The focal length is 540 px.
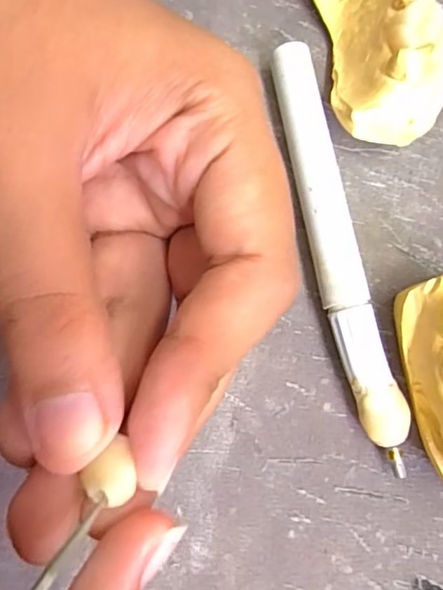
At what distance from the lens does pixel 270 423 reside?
0.141 meters

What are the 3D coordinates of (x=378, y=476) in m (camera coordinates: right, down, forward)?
(0.040, 0.046, 0.138)

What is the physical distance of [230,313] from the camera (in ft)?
0.303

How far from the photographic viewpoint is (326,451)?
0.139 metres

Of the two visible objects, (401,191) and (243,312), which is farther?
(401,191)

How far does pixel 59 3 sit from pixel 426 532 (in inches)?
5.59

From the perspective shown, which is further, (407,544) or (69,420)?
(407,544)

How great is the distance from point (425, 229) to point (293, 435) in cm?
6.6

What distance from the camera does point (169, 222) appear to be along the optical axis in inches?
4.62

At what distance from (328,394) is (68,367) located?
0.075 metres

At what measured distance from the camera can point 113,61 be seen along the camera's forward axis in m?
0.094

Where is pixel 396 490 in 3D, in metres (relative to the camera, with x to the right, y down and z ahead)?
(0.045, 0.050, 0.138)

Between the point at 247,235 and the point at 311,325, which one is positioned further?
the point at 311,325

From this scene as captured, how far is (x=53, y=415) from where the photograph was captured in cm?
9.0

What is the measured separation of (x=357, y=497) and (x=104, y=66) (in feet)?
0.379

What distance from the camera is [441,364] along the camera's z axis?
120mm

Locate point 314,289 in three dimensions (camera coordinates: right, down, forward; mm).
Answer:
(25, -2, 144)

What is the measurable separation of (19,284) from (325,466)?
0.091 m

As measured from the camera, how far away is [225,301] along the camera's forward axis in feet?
0.303

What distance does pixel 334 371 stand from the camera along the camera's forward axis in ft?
0.465
